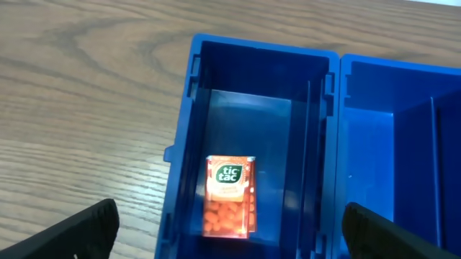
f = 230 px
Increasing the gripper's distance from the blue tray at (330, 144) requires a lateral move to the left.
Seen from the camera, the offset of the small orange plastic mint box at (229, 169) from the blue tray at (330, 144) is 60 mm left, 21 mm down and 37 mm forward.
